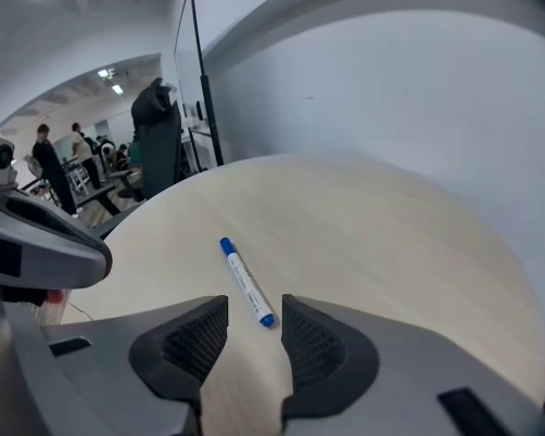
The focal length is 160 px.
From the camera's point of view, which is nearer: pixel (157, 102) or pixel (130, 99)?
A. pixel (157, 102)
B. pixel (130, 99)
=> A
What is the Euclidean distance between pixel (230, 260) and pixel (157, 102)?
A. 34.3 cm
B. 7.5 cm
C. 16.0 cm
D. 73.6 cm
=> D
Need depth of pixel (376, 264) from the camera.
A. 8.2 cm
B. 13.2 cm
C. 34.1 cm
D. 21.2 cm
=> D
